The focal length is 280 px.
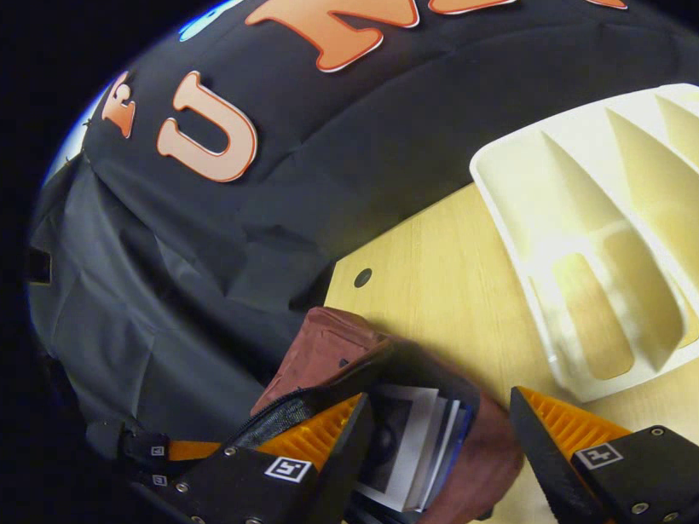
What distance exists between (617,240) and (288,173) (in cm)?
57.6

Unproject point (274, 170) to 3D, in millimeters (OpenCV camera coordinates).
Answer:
(-168, -213, 535)

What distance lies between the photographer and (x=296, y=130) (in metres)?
0.45

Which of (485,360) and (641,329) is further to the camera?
(485,360)

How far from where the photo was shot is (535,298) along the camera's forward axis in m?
0.14

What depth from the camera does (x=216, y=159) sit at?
522 millimetres

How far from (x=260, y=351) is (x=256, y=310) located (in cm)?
18.4

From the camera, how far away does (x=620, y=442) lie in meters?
0.04

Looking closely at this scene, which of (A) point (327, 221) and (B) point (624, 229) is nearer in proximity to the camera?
(B) point (624, 229)

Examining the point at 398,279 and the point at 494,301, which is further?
the point at 398,279

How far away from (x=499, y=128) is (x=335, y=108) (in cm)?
29.4

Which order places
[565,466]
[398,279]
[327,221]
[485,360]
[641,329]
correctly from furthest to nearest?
[327,221], [398,279], [485,360], [641,329], [565,466]

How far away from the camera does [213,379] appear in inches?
25.32

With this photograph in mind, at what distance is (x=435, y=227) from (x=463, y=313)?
0.816ft

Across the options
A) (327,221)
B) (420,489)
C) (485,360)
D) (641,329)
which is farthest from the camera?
(327,221)

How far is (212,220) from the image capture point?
68.4cm

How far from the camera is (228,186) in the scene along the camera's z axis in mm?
584

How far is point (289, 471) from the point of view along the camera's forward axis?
6.4 centimetres

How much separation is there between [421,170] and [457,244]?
0.19 metres

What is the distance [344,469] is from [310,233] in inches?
25.22

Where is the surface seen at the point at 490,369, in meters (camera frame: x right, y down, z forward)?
(0.153, 0.138, 0.258)

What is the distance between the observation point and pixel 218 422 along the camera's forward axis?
2.002 ft

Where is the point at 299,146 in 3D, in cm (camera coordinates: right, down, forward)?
(-10.8, -24.6, 47.9)
